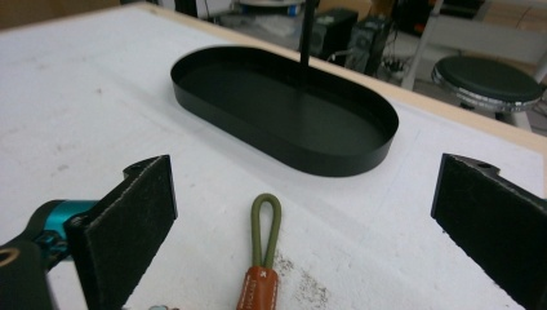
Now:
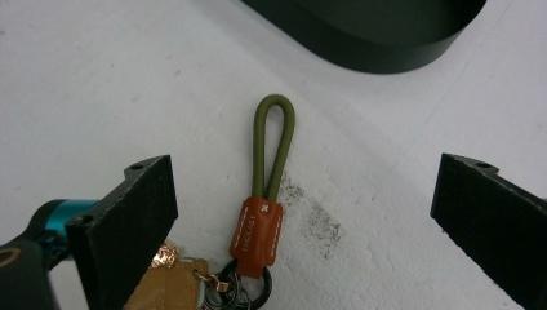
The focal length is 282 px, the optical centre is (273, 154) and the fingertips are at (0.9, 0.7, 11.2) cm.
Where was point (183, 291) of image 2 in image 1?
out of view
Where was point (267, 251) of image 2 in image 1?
[268, 308]
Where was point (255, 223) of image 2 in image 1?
[256, 285]
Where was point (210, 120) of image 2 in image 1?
[217, 216]
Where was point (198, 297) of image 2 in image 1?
out of view
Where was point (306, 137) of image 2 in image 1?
[291, 223]
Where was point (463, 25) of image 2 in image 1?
[390, 136]
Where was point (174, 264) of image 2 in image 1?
out of view
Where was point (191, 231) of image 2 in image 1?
[202, 303]
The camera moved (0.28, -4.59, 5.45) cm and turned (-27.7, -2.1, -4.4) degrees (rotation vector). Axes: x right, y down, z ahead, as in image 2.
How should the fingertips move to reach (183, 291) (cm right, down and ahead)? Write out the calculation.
Match in image 1: out of view, so can't triangulate
Depth by eye ≈ 13.6 cm
Right of the camera = (x − centre x) × depth ÷ focal length = (183 − 273) × 13.6 ÷ 282 = -4.3 cm
Down from the camera = (y − centre y) × depth ÷ focal length = (291 − 154) × 13.6 ÷ 282 = 6.6 cm
Offset = (right, down, depth) − fingertips = (-4.3, 6.6, 13.6) − (0.9, 0.7, 11.2) = (-5.2, 5.9, 2.4) cm
Is that point where the fingertips would close? no
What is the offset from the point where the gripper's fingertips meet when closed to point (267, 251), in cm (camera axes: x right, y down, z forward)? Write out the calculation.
Match in image 1: (268, 308)
Lens distortion: small
With the camera's turn undone = (268, 308) rotated by (27.7, 2.1, 4.4) degrees = (273, 158)
Disparity in y = 158 − 251 = -93 px
Pixels from centre = 158 − 154 = 4 px
Depth = (focal length × move down − pixels from centre × move ahead) ÷ disparity = (282 × (-4.59) − 4 × 5.45) ÷ (-93) = (-1294.38 − 21.8) ÷ (-93) = -1316.18 ÷ (-93) = 14.2 cm
Right of the camera = (x − centre x) × depth ÷ focal length = (267 − 273) × 14.2 ÷ 282 = -0.3 cm
Down from the camera = (y − centre y) × depth ÷ focal length = (251 − 154) × 14.2 ÷ 282 = 4.9 cm
Offset = (right, down, depth) − fingertips = (-0.3, 4.9, 14.2) − (0.9, 0.7, 11.2) = (-1.2, 4.2, 3.0) cm
Is that point where the fingertips would close? no
